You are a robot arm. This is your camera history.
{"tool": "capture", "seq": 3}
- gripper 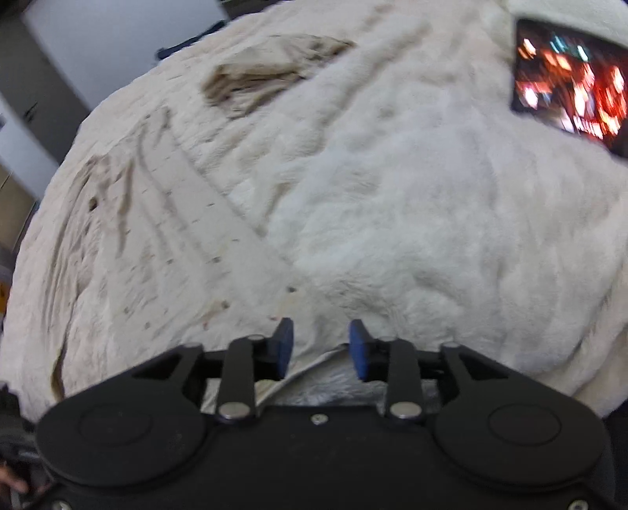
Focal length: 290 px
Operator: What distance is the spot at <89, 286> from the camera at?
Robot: ~40.2 cm
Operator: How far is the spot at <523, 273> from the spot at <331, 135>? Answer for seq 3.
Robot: ~28.5 cm
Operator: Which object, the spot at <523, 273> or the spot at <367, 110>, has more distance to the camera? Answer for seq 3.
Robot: the spot at <367, 110>
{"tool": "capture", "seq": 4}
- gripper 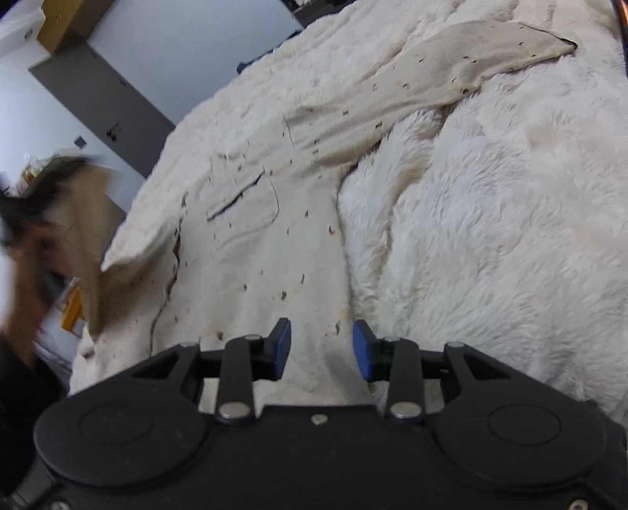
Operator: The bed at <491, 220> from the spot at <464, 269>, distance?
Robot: ~3.3 cm
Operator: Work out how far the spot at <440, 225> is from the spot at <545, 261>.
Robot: ~7.2 cm
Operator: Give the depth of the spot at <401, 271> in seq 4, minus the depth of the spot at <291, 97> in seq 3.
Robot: -27.4 cm
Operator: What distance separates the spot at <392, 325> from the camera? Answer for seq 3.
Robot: ~20.6 cm
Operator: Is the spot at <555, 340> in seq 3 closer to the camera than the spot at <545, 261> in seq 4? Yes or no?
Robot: no
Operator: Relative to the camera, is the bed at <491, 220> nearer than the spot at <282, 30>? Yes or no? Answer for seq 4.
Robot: yes
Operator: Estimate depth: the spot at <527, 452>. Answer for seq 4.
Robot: ~3.7 cm
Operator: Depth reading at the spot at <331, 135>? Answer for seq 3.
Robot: ~36.3 cm
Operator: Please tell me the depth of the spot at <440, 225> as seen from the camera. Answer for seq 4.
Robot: ~17.3 cm
